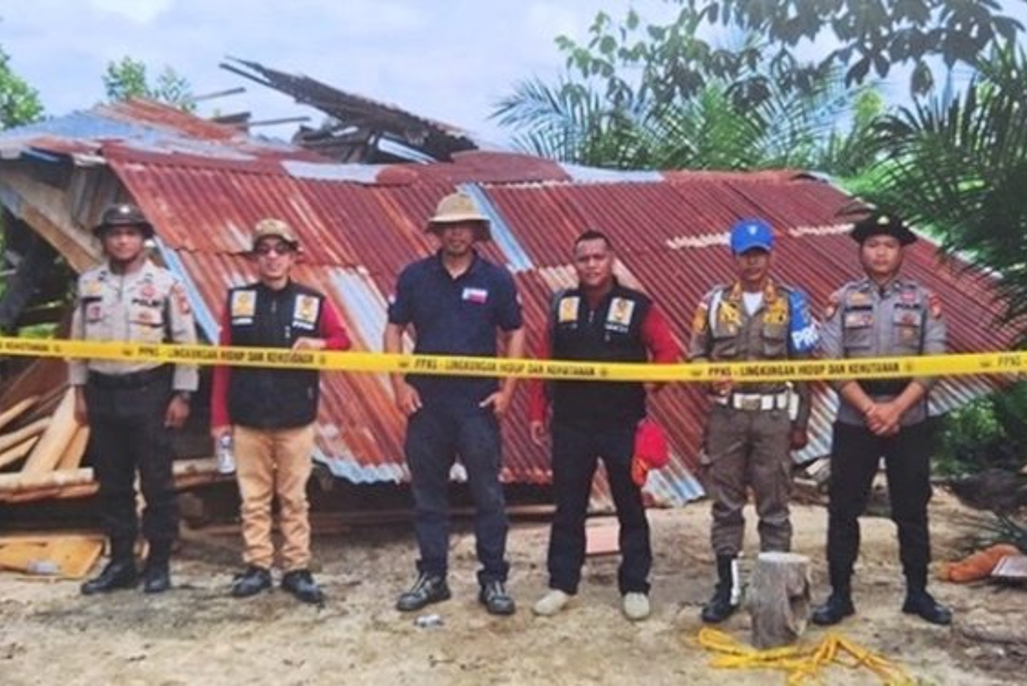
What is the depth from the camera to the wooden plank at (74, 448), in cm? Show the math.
Opposite edges: (85, 426), (66, 470)
Actual span across the line of sight ≈ 26.8 cm
Span in the image = √((85 − 66)² + (470 − 426)²) = 48 px
Focal length ≈ 1330 px
Distance from the camera = focal length × actual span ÷ span in the image = 1330 × 26.8 ÷ 48 = 742.6 cm
